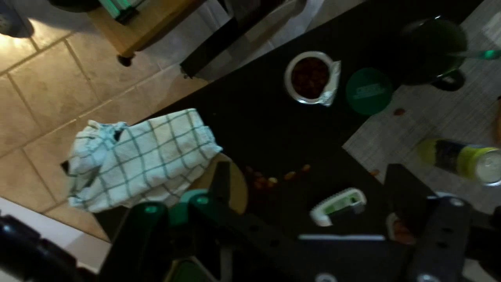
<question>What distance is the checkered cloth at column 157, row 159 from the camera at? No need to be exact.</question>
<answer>About 21 inches.</answer>
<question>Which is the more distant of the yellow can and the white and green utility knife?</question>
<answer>The white and green utility knife.</answer>
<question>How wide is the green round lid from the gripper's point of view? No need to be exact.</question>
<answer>About 3 inches.</answer>
